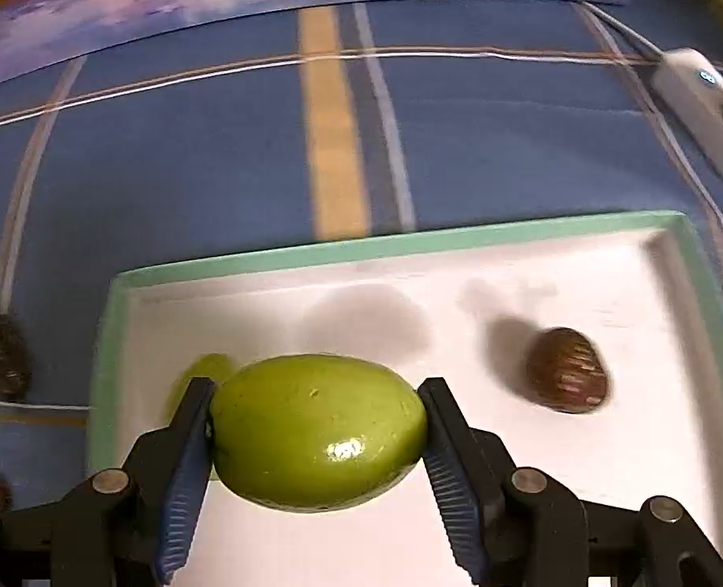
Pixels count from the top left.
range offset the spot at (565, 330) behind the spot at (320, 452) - 0.102 meters
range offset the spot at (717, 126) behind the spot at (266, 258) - 0.040 meters
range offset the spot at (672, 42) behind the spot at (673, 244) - 0.099 meters
